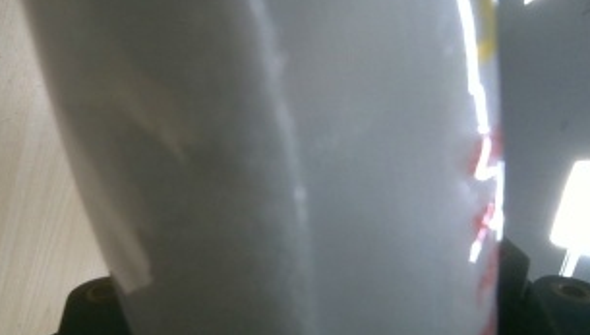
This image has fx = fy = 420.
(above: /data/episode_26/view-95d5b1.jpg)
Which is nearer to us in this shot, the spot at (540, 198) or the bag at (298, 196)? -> The bag at (298, 196).
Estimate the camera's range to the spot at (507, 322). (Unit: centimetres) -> 8cm.
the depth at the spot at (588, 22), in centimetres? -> 178cm.
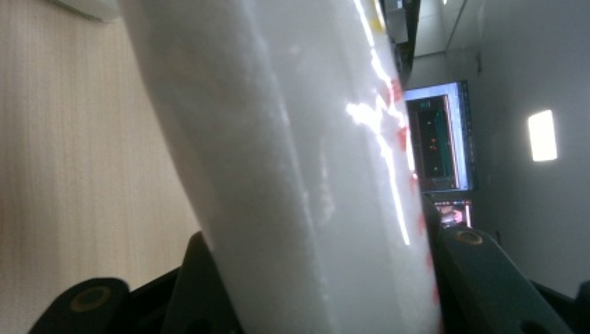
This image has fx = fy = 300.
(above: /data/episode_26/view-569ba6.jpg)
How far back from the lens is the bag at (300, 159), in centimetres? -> 5cm.
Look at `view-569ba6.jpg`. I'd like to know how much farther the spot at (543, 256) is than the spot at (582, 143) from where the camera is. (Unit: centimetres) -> 49cm.
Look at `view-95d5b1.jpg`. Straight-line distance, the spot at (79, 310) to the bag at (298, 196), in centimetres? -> 5cm.
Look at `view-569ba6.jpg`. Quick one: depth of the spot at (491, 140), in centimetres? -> 311cm.
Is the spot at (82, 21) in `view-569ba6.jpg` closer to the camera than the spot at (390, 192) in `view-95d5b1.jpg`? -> No.
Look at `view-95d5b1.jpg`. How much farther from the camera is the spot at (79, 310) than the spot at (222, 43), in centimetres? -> 2cm.
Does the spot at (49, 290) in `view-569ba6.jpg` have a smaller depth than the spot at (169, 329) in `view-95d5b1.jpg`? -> No.
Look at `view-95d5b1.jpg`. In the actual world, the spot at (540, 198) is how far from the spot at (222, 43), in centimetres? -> 214cm.
